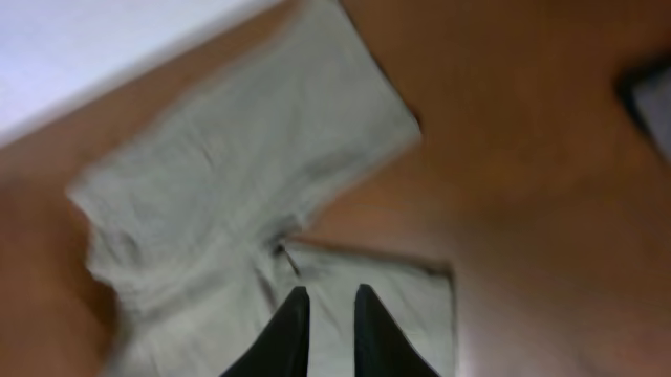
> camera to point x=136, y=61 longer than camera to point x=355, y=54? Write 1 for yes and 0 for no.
1
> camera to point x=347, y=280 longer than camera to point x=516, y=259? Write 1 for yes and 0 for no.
1
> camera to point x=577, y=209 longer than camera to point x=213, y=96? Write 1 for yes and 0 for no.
0
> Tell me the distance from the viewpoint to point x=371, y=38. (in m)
0.428 meters.
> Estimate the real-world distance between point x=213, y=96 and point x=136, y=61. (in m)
0.154 meters.
